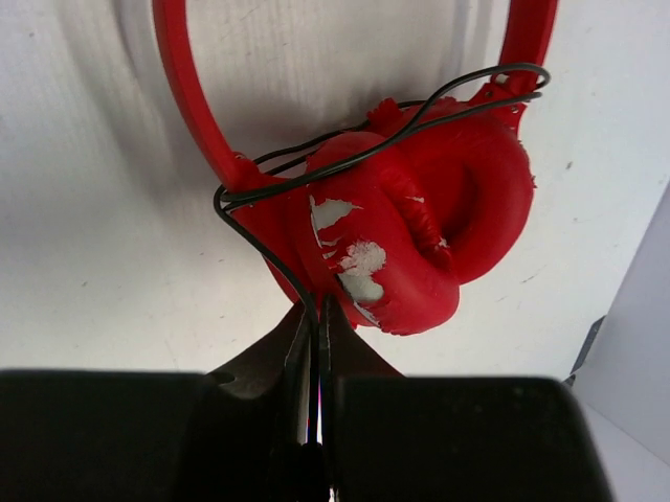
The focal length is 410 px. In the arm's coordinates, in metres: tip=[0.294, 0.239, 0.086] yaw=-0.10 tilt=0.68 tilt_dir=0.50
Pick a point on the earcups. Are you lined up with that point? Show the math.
Earcups: pixel (419, 230)
Spot straight below the gripper: (244, 232)
Offset right in the image ≈ 0.043 m
Offset up in the image ≈ 0.019 m
Image right, in the arm's axes = (cos(yaw), sin(yaw)) = (cos(-0.10), sin(-0.10)) = (0.995, -0.100)
Image up, in the arm's axes = (-sin(yaw), cos(yaw)) = (0.100, 0.995)
Move = offset right · image right + offset up · image up = 0.043 · (0.995, -0.100) + 0.019 · (0.100, 0.995) = (0.045, 0.015) m
Goal = tip + move = (0.294, 0.239) + (0.045, 0.015) = (0.339, 0.254) m
Length of the move = √(0.045² + 0.015²) = 0.047 m
Lined up (within 0.02 m)? 0.047 ≥ 0.02, so no
